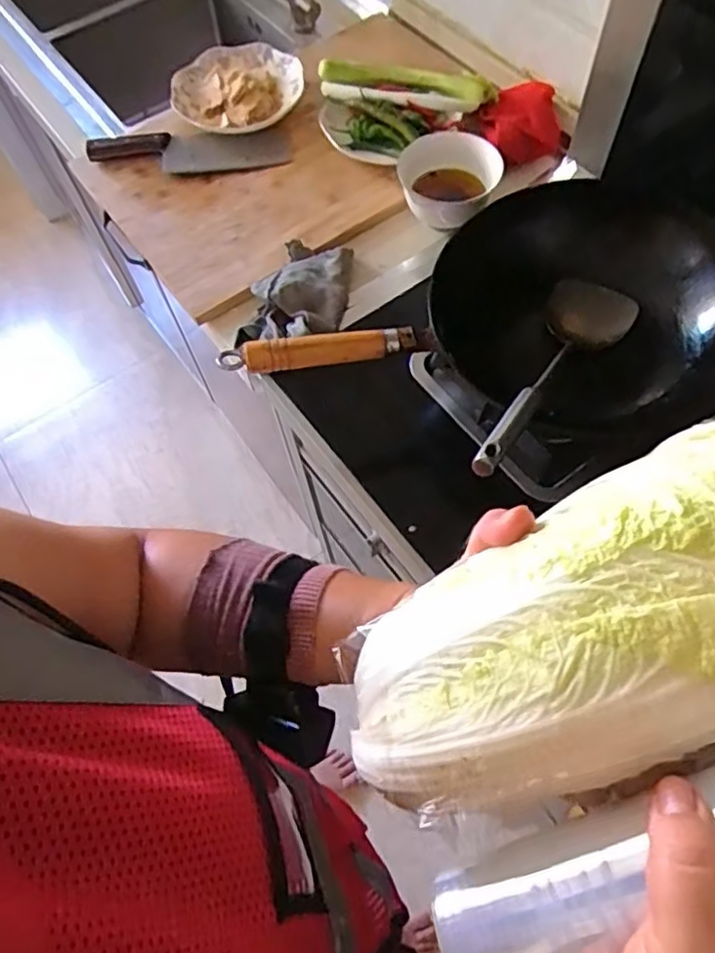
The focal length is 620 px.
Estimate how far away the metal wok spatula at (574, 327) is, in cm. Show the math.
Edge pixels: (635, 301), (472, 472)
Physical size parallel to the image plane ≈ 22.6 cm
Size in pixels = sqrt((635 - 472)^2 + (472 - 301)^2) = 236 px
Depth = focal length * physical size / size in pixels = 620 * 22.6 / 236 = 59.4 cm
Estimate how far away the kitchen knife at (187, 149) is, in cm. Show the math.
Edge pixels: (88, 157), (290, 150)
Physical size parallel to the image plane ≈ 30.7 cm
Size in pixels = sqrt((290 - 88)^2 + (157 - 150)^2) = 202 px
Depth = focal length * physical size / size in pixels = 620 * 30.7 / 202 = 94.2 cm
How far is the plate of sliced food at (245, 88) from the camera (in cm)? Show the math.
Edge pixels: (170, 96), (304, 82)
Physical size parallel to the image plane ≈ 21.1 cm
Size in pixels = sqrt((304 - 170)^2 + (96 - 82)^2) = 135 px
Depth = focal length * physical size / size in pixels = 620 * 21.1 / 135 = 96.9 cm
